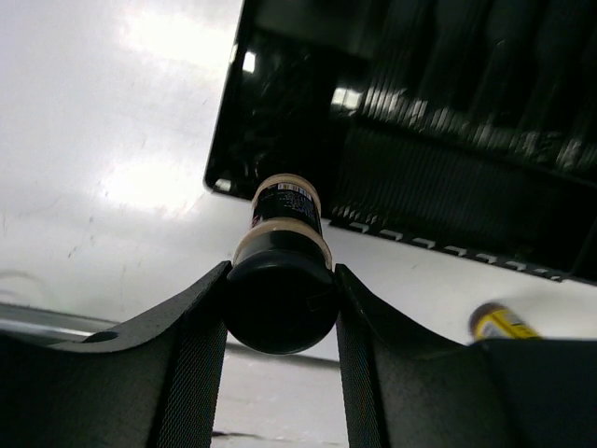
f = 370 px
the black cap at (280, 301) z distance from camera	121 mm
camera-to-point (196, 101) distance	276 mm
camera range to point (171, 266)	312 mm
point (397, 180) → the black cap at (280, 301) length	210 mm
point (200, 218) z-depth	302 mm
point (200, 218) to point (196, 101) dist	92 mm
